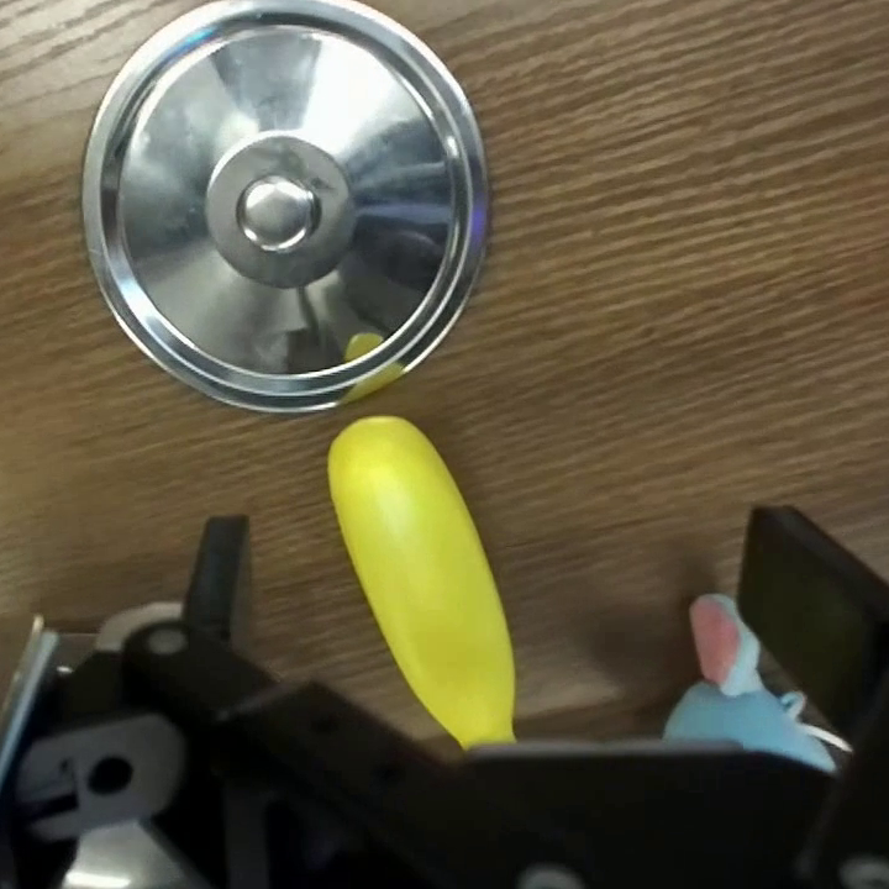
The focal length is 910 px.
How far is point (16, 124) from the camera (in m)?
0.219
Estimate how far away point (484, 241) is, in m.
0.211
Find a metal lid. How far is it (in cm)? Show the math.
Pixel: (284, 158)
Opposite edges: (84, 205), (487, 205)
Size in pixels = 487 − 84 = 403 px
Real size ≈ 9.6 cm
Distance from the camera = focal length × real size / size in pixels = 910 × 9.6 / 403 = 21.7 cm
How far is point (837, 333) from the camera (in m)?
0.210
